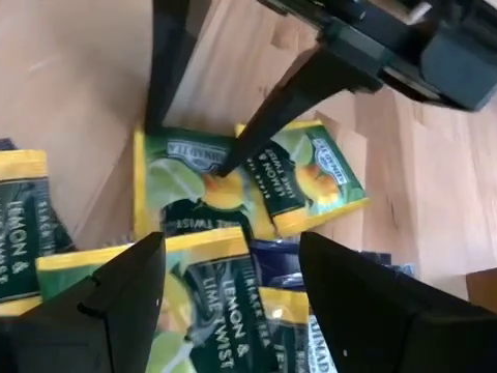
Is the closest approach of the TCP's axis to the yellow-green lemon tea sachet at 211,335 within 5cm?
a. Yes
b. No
a.
